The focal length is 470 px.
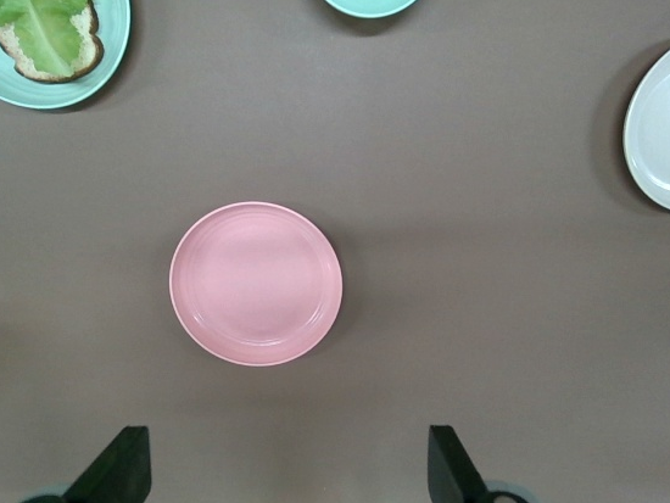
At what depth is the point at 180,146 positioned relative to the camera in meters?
0.517

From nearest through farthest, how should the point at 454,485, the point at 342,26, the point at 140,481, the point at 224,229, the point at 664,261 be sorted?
the point at 454,485, the point at 140,481, the point at 342,26, the point at 224,229, the point at 664,261

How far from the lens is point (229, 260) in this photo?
54.7 cm

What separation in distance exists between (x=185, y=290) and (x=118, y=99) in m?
0.222

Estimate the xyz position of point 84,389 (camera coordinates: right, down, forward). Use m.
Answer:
(-0.316, 0.174, 0.580)

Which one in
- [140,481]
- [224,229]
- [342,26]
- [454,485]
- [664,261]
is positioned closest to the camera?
[454,485]

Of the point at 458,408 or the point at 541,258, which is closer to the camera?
the point at 541,258

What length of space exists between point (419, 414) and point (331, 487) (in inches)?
6.22

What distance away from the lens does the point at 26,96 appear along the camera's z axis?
0.483 m

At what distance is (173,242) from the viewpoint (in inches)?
21.37

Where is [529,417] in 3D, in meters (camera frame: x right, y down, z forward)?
(0.253, 0.216, 0.618)

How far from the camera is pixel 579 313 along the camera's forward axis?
23.07 inches

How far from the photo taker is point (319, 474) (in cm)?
62.5

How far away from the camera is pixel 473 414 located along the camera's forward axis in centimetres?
61.3

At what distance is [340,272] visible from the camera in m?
0.561

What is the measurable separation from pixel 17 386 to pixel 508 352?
619 mm

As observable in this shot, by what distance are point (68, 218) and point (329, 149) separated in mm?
308

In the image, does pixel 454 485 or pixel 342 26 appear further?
pixel 342 26

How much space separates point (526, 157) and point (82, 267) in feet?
1.733

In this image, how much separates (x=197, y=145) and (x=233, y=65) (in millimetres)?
94

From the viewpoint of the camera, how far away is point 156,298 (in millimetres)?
558

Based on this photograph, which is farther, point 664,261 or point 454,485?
point 664,261

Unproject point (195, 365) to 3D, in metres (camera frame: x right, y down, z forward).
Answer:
(-0.174, 0.143, 0.580)
